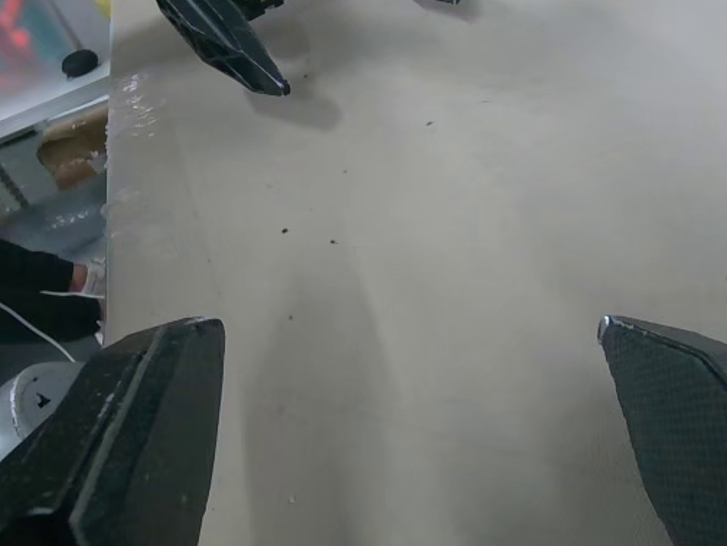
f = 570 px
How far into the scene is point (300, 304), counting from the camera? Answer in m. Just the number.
0.134
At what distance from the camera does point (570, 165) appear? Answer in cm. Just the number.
14.7
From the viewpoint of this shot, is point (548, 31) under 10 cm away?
no
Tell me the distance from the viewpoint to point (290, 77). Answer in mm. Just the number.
220
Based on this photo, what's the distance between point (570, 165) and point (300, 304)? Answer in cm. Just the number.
7.9
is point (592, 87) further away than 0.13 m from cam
yes
